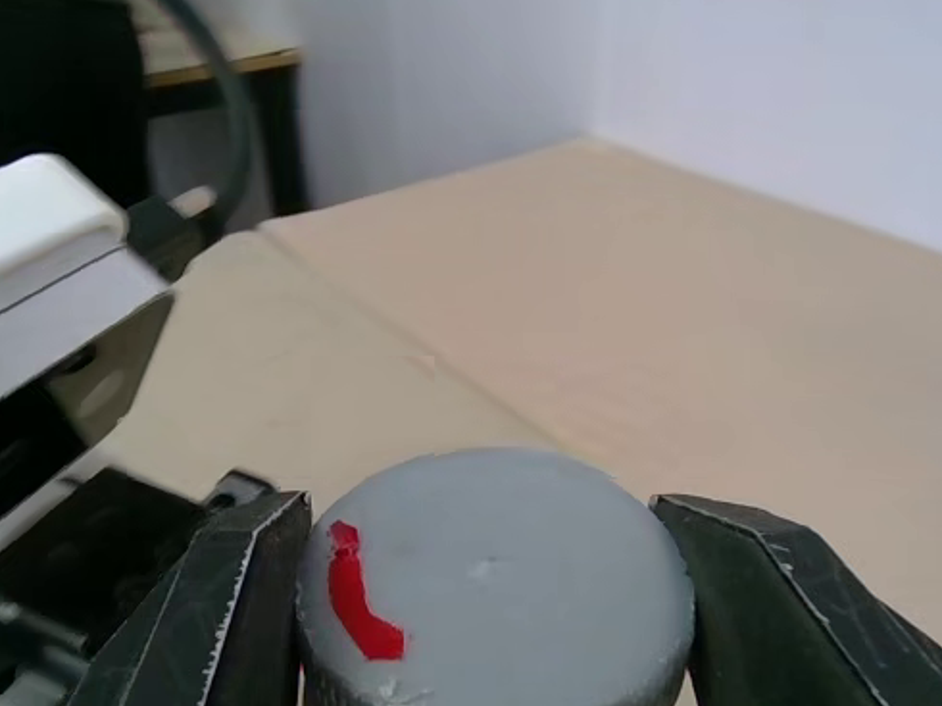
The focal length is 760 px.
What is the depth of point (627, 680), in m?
0.077
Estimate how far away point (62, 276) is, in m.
0.104
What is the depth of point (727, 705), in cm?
7.9
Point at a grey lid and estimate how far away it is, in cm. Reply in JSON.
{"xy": [493, 601], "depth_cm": 8.2}
